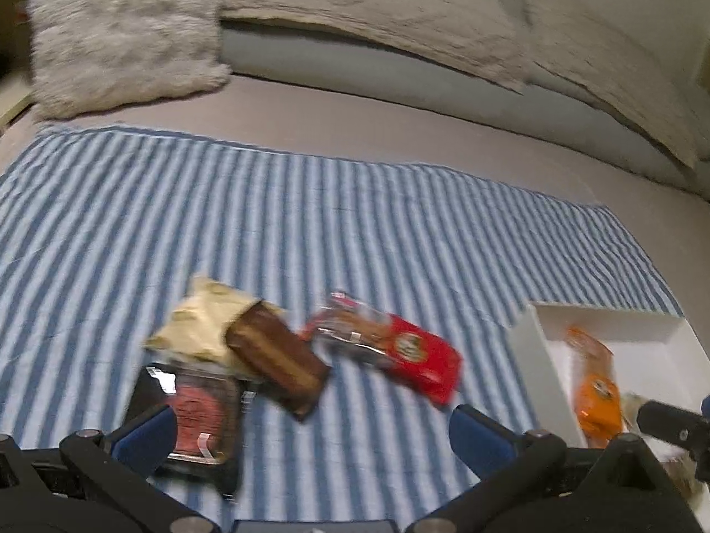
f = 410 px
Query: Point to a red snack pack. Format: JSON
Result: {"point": [397, 351]}
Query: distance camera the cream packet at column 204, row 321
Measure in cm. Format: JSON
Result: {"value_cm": 30.3}
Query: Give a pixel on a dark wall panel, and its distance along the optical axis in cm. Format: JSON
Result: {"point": null, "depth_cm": null}
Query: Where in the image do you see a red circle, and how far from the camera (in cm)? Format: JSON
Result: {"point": [201, 412], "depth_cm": 25.1}
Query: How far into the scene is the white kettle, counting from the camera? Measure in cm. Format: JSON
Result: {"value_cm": null}
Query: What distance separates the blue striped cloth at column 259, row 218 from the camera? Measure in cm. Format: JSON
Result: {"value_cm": 43.3}
